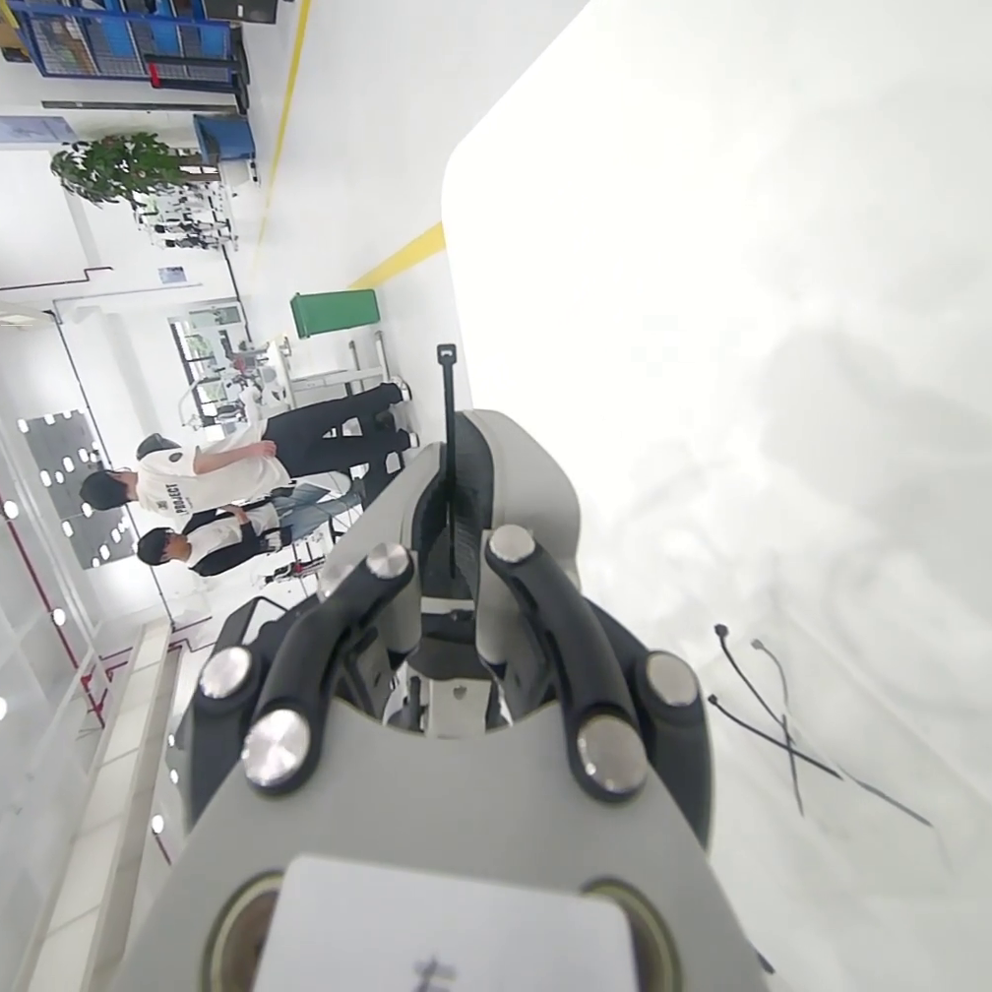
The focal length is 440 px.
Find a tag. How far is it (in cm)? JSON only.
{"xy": [351, 925], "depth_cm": 4.3}
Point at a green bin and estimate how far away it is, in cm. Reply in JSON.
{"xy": [316, 311], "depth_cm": 246.5}
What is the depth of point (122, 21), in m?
3.365
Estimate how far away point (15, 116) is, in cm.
370.3
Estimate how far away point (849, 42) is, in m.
0.149
